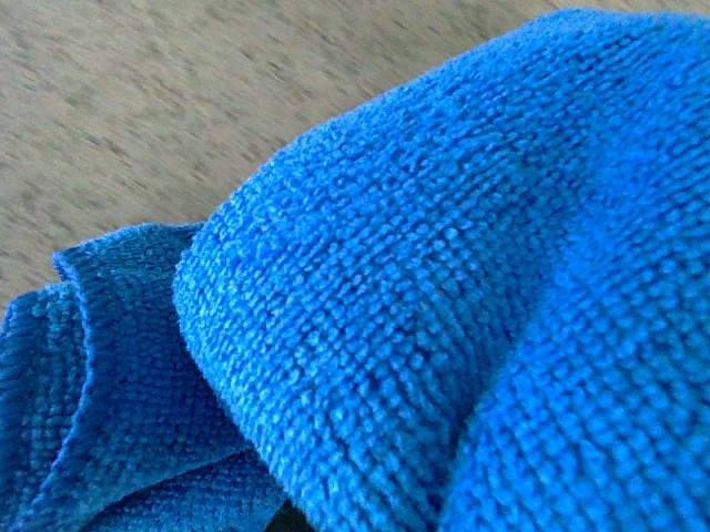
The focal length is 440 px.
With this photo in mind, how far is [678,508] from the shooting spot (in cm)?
6.1

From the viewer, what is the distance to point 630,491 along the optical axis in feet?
0.21

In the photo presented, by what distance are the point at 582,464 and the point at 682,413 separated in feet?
0.05

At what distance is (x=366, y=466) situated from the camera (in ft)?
0.24

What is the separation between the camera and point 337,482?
64 millimetres

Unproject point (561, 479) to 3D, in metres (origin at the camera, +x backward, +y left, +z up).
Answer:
(-0.068, -0.032, -0.032)

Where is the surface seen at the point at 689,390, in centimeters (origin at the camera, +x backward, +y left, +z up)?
(-6.5, -5.0, -1.8)

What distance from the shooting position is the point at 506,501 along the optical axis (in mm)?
68

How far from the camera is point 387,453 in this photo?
7.5 cm

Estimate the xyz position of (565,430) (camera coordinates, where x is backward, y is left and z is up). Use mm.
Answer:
(-70, -34, -25)

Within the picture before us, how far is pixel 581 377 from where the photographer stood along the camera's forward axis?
0.234ft

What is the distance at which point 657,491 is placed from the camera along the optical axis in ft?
0.21

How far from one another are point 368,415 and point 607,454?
0.04 m

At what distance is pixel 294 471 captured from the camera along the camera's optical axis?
0.233 feet
